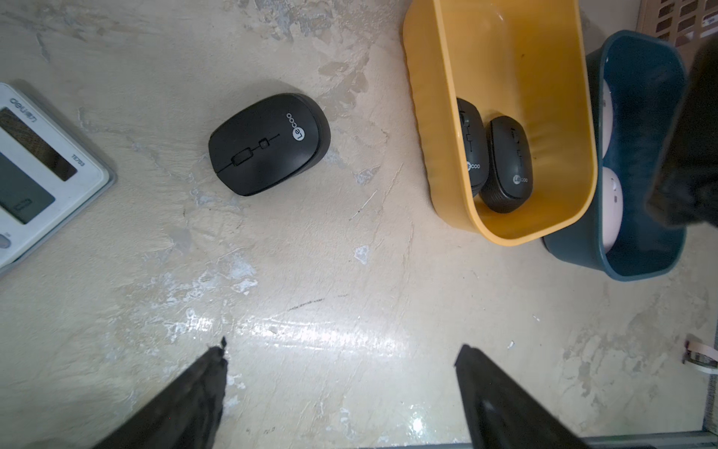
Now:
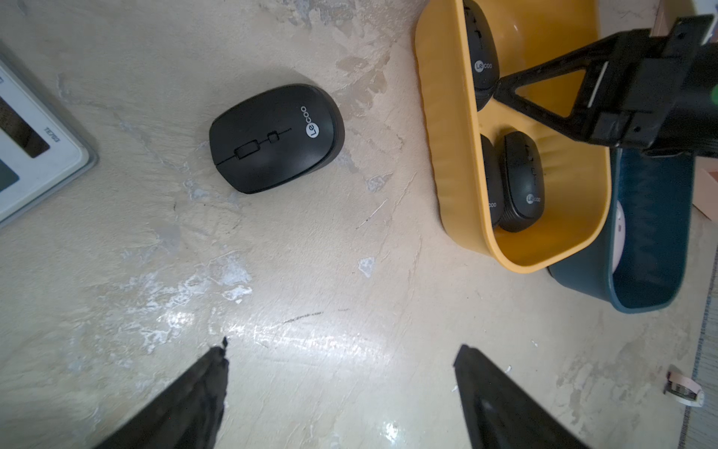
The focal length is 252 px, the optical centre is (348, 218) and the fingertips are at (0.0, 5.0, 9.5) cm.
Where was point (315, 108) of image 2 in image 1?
[299, 113]
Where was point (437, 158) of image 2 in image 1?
[425, 141]
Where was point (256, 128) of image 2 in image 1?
[248, 137]
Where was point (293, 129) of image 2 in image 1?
[281, 134]
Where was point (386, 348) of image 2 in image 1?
[386, 329]
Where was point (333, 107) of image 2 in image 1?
[317, 111]
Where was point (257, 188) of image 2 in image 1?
[254, 190]
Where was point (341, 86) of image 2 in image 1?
[325, 91]
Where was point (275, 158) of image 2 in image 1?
[267, 162]
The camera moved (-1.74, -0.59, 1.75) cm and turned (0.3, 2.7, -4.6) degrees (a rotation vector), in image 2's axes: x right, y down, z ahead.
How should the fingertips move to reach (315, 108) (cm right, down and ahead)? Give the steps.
In image 1: (299, 113)
Lens distortion: small
Without the rotation = (299, 113) rotated by (-0.3, -2.7, 4.6) degrees = (295, 109)
Disparity in x = 295 - 315 = -20 px
Pixels from centre = 295 - 348 = -53 px
Depth = (focal length * move right - pixels from centre * move ahead) / disparity = (252 * (-1.74) - (-53) * 1.75) / (-20) = (-438.48 - (-92.75)) / (-20) = -345.73 / (-20) = 17.3 cm
Right of the camera ~ -2.3 cm
Down from the camera ~ -7.0 cm
Offset = (right, down, depth) - fingertips = (-2.3, -7.0, 17.3) - (0.0, 5.0, 9.5) = (-2.3, -12.0, 7.8) cm
Between the fingers? no
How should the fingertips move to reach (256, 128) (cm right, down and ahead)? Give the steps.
In image 1: (248, 137)
Lens distortion: small
Without the rotation = (248, 137) rotated by (-0.3, -2.7, 4.6) degrees = (241, 129)
Disparity in x = 241 - 256 = -15 px
Pixels from centre = 241 - 348 = -107 px
Depth = (focal length * move right - pixels from centre * move ahead) / disparity = (252 * (-1.74) - (-107) * 1.75) / (-15) = (-438.48 - (-187.25)) / (-15) = -251.23 / (-15) = 16.7 cm
Right of the camera ~ -6.1 cm
Down from the camera ~ -5.6 cm
Offset = (right, down, depth) - fingertips = (-6.1, -5.6, 16.7) - (0.0, 5.0, 9.5) = (-6.1, -10.6, 7.2) cm
Between the fingers? no
